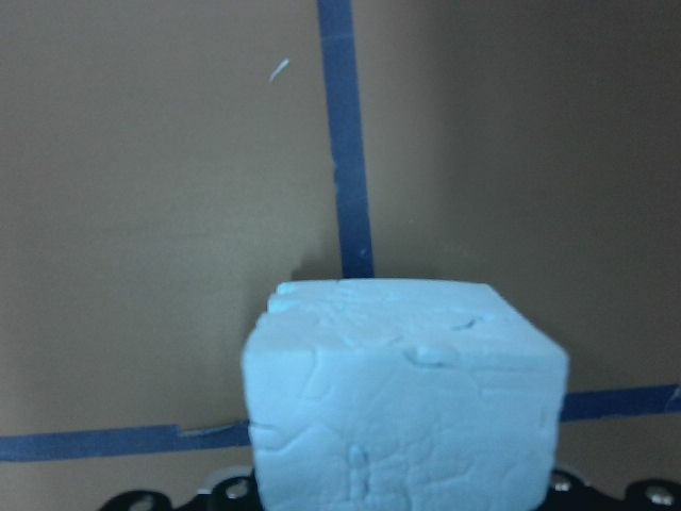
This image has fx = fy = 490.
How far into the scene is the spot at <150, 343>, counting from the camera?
about 16.3 cm
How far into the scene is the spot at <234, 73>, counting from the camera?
about 14.8 cm
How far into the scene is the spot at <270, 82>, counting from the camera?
about 14.9 cm
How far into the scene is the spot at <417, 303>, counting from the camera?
about 12.8 cm
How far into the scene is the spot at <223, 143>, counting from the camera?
about 15.2 cm
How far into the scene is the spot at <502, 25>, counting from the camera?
about 14.5 cm
